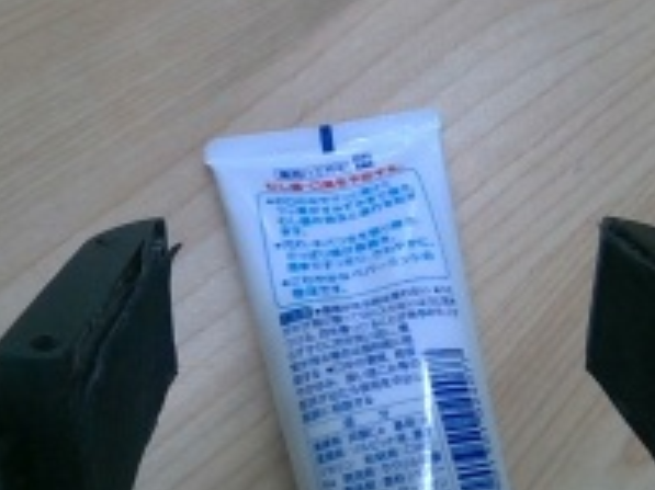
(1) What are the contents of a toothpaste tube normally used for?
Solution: They are normally used for cleaning teeth with a toothbrush.
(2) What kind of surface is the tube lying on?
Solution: It is lying on a light wood-grain surface.
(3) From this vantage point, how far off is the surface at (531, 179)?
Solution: approximately 7.7 inches
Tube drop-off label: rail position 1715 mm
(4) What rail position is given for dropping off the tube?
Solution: The rail position given is 1715 mm.
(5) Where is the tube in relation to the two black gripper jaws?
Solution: Between them
